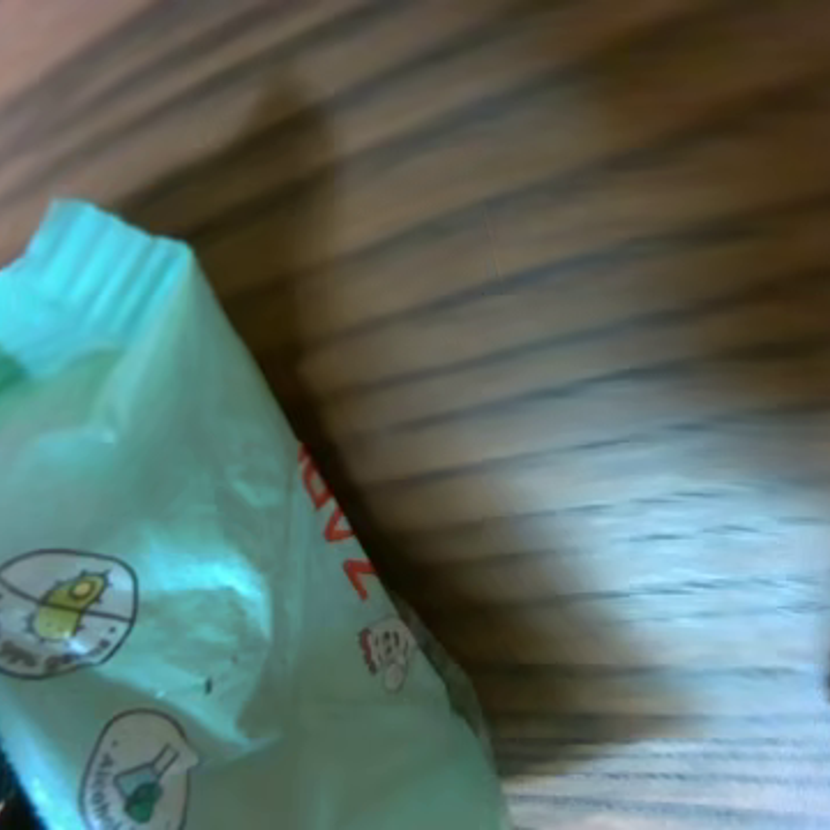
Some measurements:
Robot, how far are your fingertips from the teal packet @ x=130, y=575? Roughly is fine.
5 centimetres
